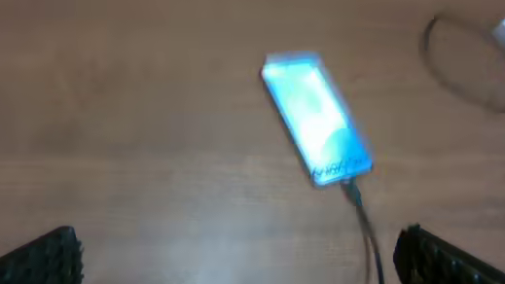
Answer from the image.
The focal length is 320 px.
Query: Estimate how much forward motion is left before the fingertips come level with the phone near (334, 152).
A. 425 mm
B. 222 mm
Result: B
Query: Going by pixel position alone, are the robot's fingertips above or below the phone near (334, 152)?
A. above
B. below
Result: B
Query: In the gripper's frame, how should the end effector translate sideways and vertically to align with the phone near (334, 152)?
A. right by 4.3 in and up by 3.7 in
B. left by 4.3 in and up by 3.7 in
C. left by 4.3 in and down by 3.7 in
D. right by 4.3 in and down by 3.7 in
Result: D
